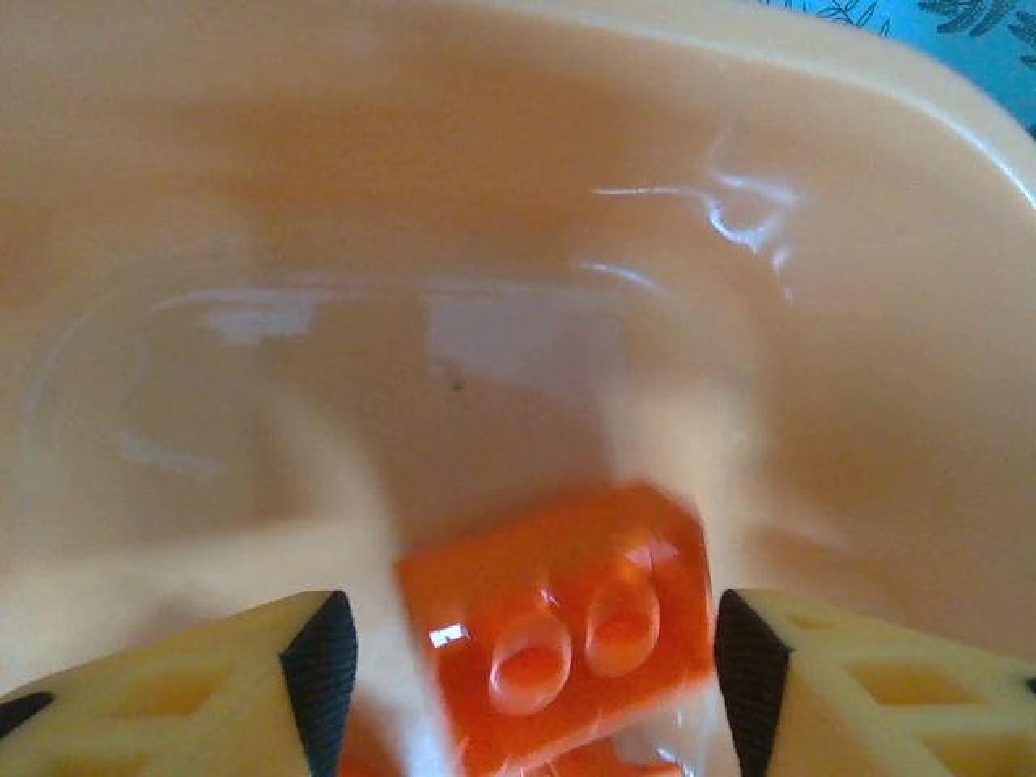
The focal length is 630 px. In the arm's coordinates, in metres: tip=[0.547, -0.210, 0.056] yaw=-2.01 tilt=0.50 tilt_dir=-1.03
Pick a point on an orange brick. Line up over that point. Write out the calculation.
Orange brick: pixel (562, 624)
Where the gripper would land: (531, 614)
Error right in the image: about 0.004 m
Error up in the image: about -0.002 m
Image right, in the arm's axes = (cos(yaw), sin(yaw)) = (cos(-2.01), sin(-2.01)) = (-0.425, -0.905)
Image up, in the arm's axes = (-sin(yaw), cos(yaw)) = (0.905, -0.425)
Move = error right * image right + error up * image up = 0.004 * (-0.425, -0.905) + (-0.002) * (0.905, -0.425) = (-0.004, -0.003) m
Goal = tip + move = (0.547, -0.210) + (-0.004, -0.003) = (0.543, -0.213) m
Distance to move = sqrt((-0.004)^2 + (-0.003)^2) = 0.005 m
Lined up already (within 0.02 m)? 0.005 < 0.02, so yes
